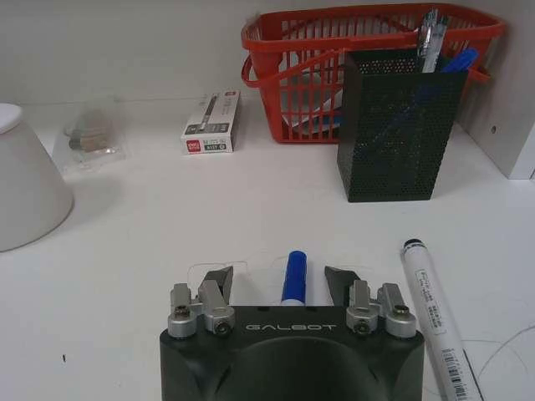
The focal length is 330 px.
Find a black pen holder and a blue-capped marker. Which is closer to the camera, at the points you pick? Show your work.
Black pen holder: at (398, 109), depth ≈ 23.6 cm
Blue-capped marker: at (294, 288), depth ≈ 20.2 cm
Depths: 20.2 < 23.6
Answer: blue-capped marker
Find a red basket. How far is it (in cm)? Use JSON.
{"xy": [296, 48], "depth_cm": 29.3}
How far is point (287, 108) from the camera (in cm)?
34.4
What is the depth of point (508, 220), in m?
0.26
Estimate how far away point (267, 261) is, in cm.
24.3
